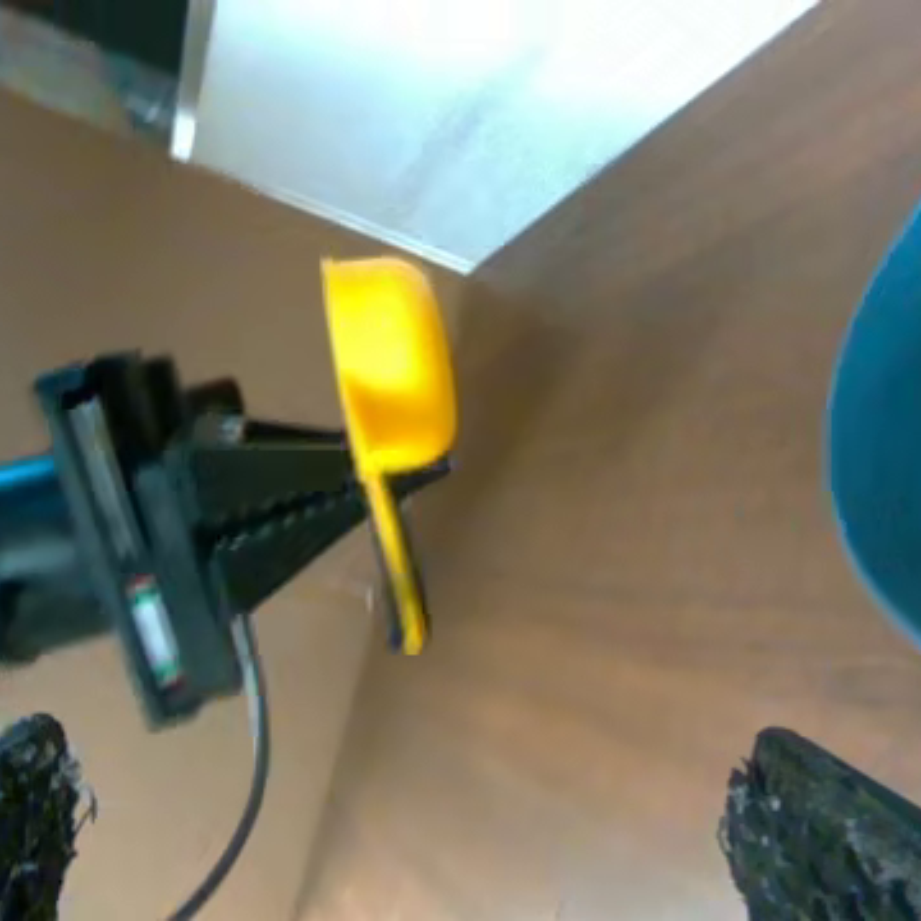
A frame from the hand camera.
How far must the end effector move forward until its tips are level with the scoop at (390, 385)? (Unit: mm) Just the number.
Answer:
134
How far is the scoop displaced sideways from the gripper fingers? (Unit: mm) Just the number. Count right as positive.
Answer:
-7
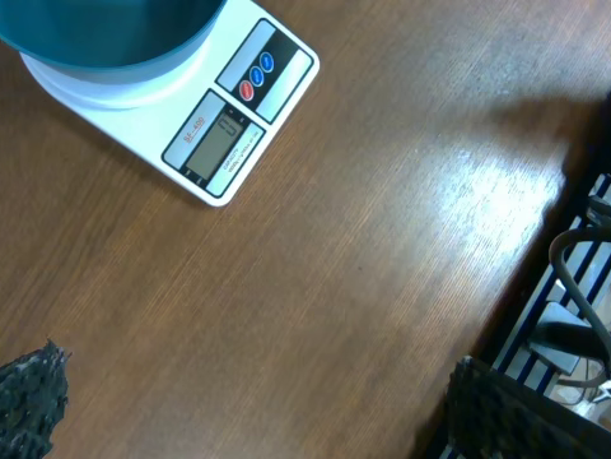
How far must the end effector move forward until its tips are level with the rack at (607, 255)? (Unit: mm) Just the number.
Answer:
253
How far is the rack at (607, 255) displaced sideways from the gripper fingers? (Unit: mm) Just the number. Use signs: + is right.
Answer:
312
